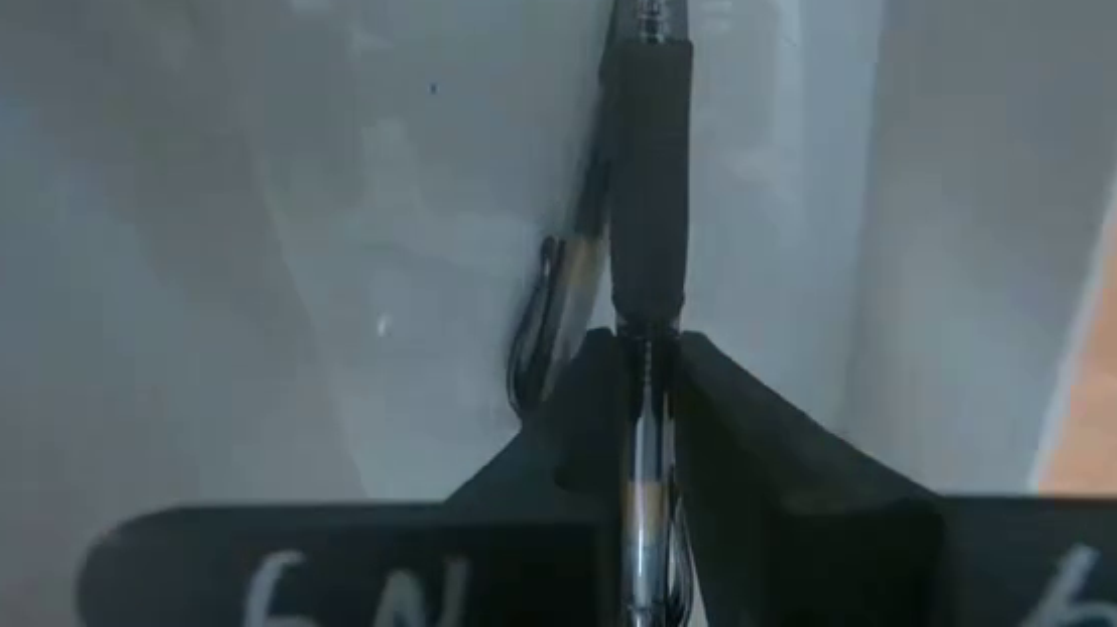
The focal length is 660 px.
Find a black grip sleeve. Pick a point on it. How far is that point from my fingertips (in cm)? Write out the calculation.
Where the fingertips would meet: at (649, 375), depth ~ 10.9 cm
Black grip sleeve: at (652, 65), depth ~ 8.5 cm
Ahead = object depth - fingertip depth = 8.5 - 10.9 = -2.4 cm
Right of the fingertips ~ -0.2 cm
Down from the fingertips ~ -4.4 cm
Straight-line distance = sqrt(ahead**2 + right**2 + down**2) = sqrt((-2.4)**2 + (-0.2)**2 + (-4.4)**2) = 5.0 cm
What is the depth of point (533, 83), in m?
0.131
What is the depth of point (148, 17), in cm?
11.7
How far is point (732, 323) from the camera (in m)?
0.161
